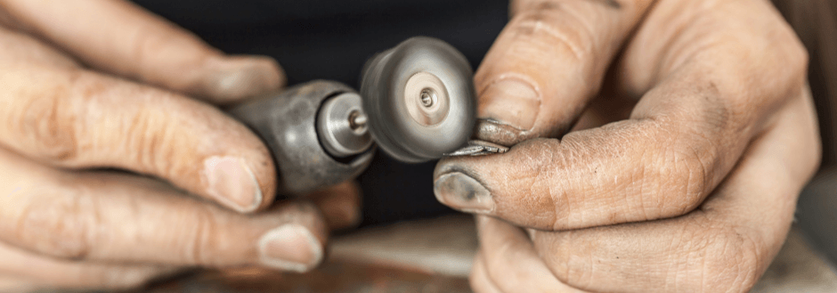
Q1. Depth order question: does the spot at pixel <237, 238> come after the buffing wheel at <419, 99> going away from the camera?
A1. Yes.

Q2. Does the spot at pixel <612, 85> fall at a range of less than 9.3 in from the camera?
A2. Yes.

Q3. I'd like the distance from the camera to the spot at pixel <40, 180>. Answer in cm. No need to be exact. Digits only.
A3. 17

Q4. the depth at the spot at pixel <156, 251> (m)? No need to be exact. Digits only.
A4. 0.17

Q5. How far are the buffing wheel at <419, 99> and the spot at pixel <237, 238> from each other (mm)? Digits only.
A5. 87

